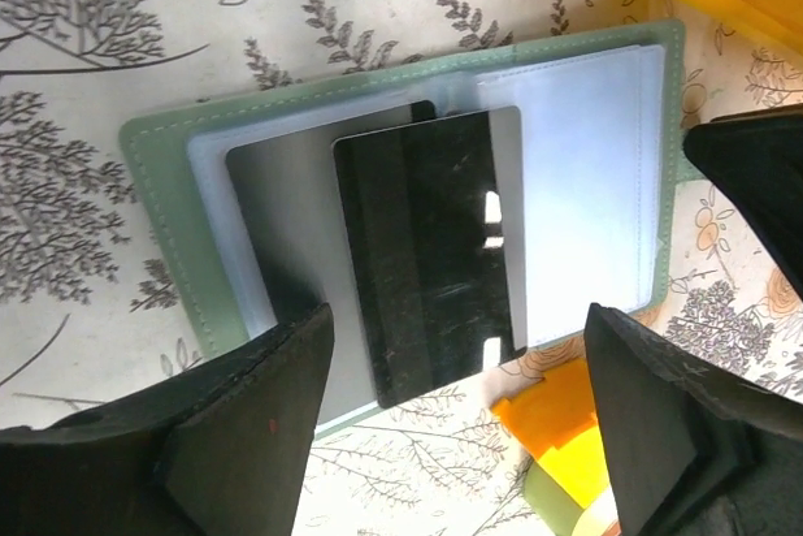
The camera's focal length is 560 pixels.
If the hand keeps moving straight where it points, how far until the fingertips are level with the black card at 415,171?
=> 3.4 cm.
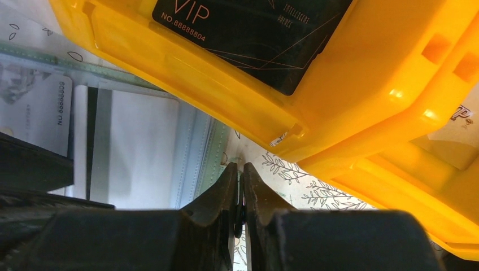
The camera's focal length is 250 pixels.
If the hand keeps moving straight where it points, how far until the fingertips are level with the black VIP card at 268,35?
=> 4.4 cm.
